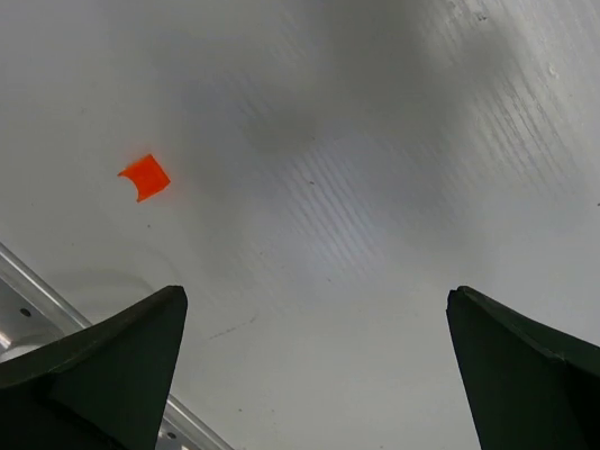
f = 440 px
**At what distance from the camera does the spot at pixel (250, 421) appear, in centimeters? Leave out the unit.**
28.7

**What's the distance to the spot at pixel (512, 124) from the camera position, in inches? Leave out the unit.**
6.7

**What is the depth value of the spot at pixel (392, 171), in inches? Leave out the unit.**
7.4

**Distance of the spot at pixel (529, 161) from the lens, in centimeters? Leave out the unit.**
17.4

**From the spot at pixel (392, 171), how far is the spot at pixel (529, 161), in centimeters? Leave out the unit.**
5.5

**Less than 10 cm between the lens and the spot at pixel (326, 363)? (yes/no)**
No

